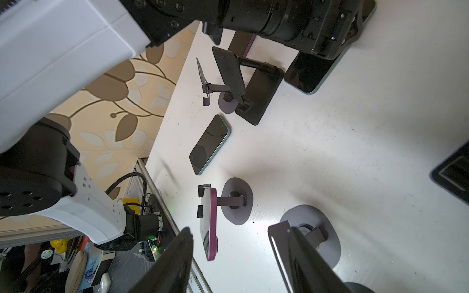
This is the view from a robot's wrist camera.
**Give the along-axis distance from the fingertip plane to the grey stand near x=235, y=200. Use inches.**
6.7 inches.

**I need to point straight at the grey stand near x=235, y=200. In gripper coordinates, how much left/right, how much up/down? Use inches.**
Left by 0.3 inches, down by 5.6 inches.

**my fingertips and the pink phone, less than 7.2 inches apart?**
Yes.

